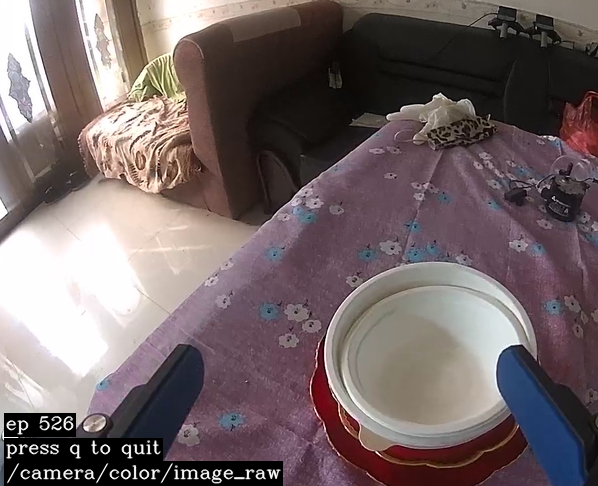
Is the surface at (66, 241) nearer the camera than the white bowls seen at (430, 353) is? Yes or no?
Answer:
No.
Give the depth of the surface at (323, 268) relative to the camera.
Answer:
~416 millimeters.
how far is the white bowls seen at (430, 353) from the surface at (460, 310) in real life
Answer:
~43 millimeters.
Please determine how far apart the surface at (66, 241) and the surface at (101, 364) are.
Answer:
~1032 millimeters.
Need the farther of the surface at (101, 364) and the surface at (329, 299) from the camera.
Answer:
The surface at (101, 364).
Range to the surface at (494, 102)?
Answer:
~1232 millimeters.
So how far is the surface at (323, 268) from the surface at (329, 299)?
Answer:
~46 millimeters.
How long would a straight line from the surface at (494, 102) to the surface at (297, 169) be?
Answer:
~903 millimeters.
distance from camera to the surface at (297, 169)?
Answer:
~1436 millimeters.
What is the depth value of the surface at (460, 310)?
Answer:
~251 millimeters.
